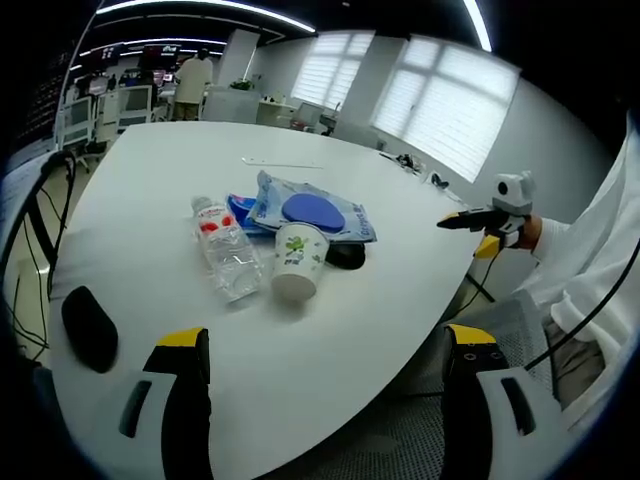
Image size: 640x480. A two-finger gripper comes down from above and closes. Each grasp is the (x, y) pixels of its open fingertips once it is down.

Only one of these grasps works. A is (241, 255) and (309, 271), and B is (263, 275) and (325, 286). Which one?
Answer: B

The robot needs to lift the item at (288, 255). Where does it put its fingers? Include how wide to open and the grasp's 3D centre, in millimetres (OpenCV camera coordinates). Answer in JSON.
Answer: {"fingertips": [[264, 248], [328, 273]], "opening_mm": 87, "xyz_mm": [-37, 29, 262]}

